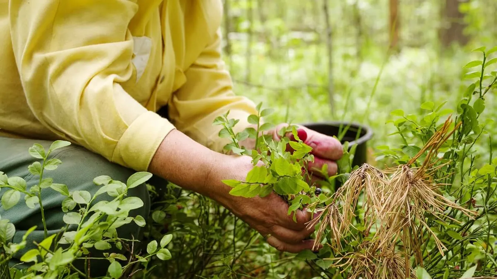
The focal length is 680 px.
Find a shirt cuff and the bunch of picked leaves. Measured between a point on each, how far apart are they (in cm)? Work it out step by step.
Shirt cuff: pixel (141, 141), depth ≈ 103.0 cm
Bunch of picked leaves: pixel (270, 161), depth ≈ 95.6 cm
Offset in the image plane ≈ 19.6 cm
Depth offset = 103.0 − 95.6 = 7.4 cm
Total distance = √(offset in the image plane² + depth offset²) = √(19.6² + 7.4²) = 21.0 cm
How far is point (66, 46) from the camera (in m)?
1.041
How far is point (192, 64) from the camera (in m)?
1.411
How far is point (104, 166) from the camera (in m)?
1.085
